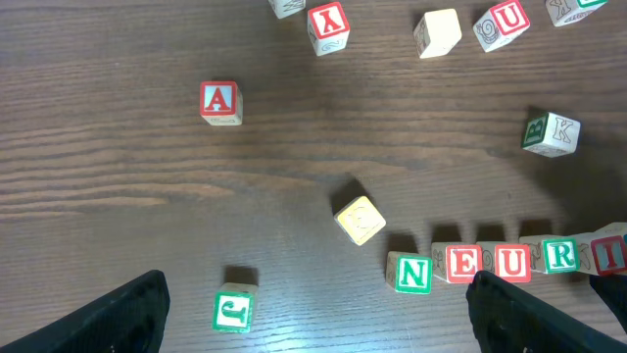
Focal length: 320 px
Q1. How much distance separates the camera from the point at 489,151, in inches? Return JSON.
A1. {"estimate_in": 12.0}

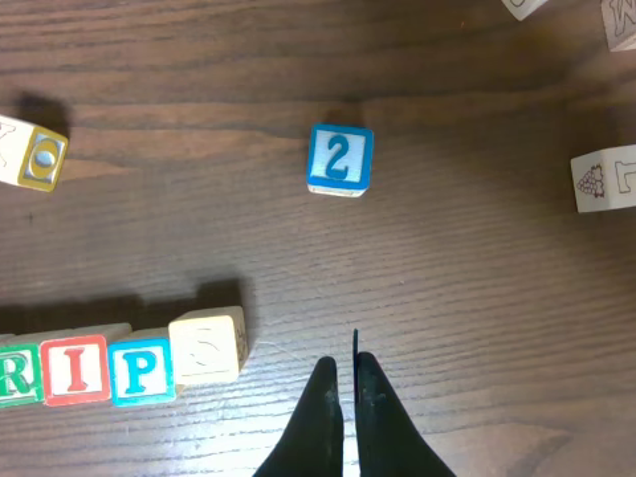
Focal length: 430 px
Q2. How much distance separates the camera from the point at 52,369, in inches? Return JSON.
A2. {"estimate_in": 8.0}

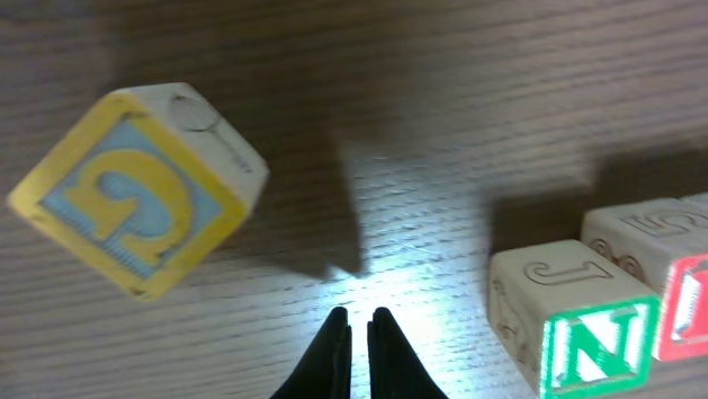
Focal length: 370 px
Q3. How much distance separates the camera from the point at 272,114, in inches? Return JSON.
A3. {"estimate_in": 3.6}

